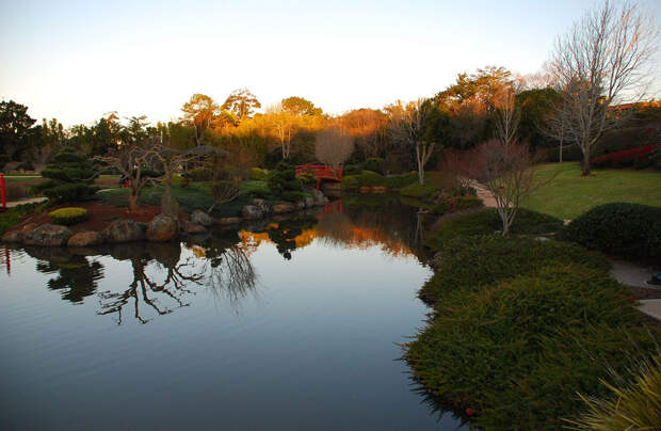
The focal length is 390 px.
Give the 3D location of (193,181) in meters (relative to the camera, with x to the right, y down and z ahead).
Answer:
(-8.69, -2.13, 24.62)

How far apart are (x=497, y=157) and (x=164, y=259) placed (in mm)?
11800

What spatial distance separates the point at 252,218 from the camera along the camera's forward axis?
2100 centimetres

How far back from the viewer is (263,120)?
47.2m

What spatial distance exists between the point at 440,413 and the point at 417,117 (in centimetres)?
3358

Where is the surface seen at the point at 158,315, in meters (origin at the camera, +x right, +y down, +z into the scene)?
(-3.40, 1.97, 7.68)

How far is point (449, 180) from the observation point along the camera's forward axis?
26.0m

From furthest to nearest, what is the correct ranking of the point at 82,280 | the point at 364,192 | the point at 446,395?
1. the point at 364,192
2. the point at 82,280
3. the point at 446,395

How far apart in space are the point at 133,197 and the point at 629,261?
17.5 meters

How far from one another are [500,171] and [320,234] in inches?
312

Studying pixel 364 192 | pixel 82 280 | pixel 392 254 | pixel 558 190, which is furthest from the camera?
pixel 364 192

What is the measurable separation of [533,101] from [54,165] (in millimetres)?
36194

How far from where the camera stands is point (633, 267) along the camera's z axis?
305 inches

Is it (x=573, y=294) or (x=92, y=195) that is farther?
(x=92, y=195)

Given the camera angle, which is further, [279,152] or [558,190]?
[279,152]

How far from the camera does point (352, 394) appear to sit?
499 cm

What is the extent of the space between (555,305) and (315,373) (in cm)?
324

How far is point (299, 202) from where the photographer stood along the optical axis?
85.1 feet

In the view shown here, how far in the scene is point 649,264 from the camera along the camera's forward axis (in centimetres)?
782

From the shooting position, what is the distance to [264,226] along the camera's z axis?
62.8ft

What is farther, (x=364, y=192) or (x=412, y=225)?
(x=364, y=192)

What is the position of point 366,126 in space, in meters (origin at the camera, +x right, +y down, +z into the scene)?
(4.26, -10.61, 46.28)

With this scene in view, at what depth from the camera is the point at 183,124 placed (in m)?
58.5
